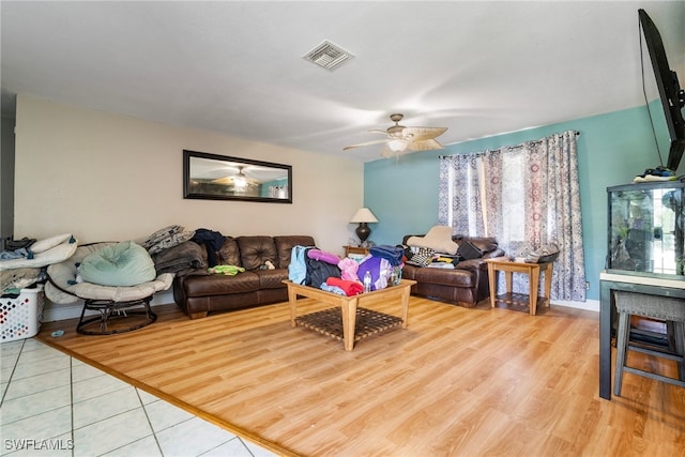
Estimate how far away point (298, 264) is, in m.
2.797
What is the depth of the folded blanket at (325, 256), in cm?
274.2
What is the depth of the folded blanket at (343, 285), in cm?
246.1
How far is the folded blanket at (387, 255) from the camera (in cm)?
276.9
